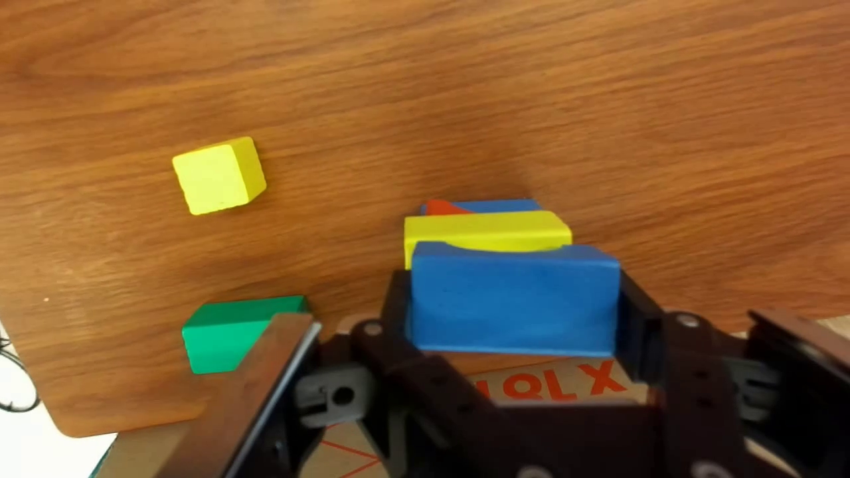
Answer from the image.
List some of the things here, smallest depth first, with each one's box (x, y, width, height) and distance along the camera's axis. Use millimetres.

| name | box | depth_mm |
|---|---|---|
| yellow arch block | [404, 211, 168, 59] | 178 |
| red block | [425, 200, 48, 16] | 223 |
| yellow cube | [173, 137, 93, 78] | 227 |
| green block | [182, 295, 126, 79] | 257 |

